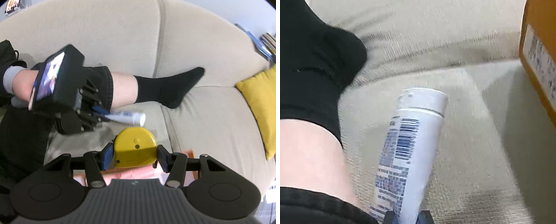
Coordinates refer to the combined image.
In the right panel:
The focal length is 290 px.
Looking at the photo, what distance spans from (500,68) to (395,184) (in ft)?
0.549

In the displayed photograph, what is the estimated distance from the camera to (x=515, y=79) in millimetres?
245

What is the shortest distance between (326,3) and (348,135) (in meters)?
0.251

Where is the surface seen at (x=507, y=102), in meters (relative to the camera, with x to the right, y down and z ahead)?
(0.074, -0.009, 0.230)

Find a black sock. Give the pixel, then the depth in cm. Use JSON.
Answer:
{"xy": [309, 64], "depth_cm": 26.0}

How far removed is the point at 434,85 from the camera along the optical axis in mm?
257

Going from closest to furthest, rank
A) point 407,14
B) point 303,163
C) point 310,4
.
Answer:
point 303,163 → point 407,14 → point 310,4

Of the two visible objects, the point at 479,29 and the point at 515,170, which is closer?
the point at 515,170

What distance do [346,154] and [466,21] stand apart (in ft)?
0.610

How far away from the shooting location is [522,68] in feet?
0.826

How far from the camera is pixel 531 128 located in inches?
8.31

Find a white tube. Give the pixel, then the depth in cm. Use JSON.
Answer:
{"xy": [408, 140], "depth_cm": 14.2}

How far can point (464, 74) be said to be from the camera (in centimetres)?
26.0

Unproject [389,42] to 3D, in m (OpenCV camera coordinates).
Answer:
(-0.030, -0.076, 0.300)

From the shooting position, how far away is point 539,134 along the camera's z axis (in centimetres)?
20.7

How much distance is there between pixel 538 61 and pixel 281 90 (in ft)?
0.702

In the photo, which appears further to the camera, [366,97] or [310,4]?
[310,4]

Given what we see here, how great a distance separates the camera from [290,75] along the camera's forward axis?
245mm

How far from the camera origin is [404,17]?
0.317 m
